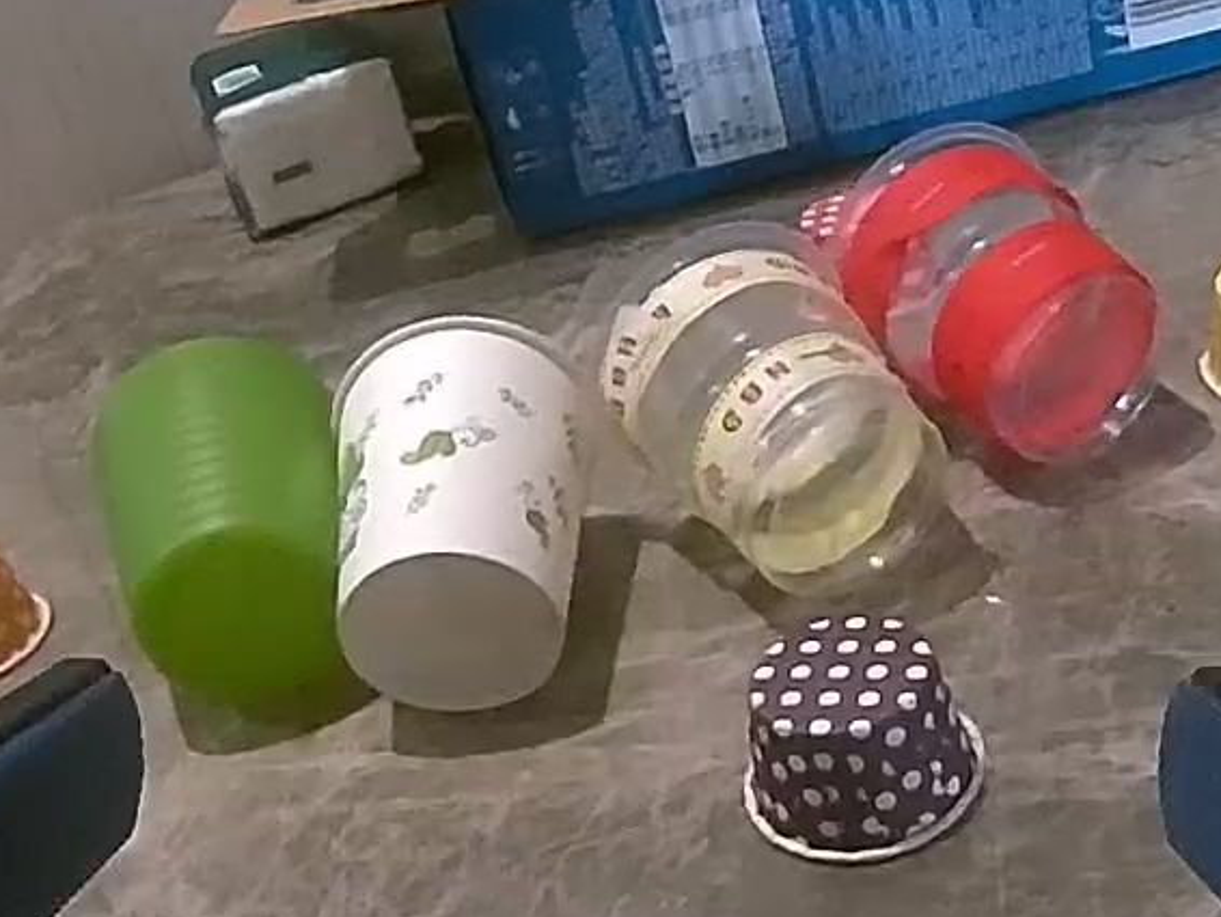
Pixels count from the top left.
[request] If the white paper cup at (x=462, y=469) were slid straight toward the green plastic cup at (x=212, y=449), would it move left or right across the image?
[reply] left
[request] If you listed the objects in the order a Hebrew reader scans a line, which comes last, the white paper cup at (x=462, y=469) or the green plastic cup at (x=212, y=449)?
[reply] the green plastic cup
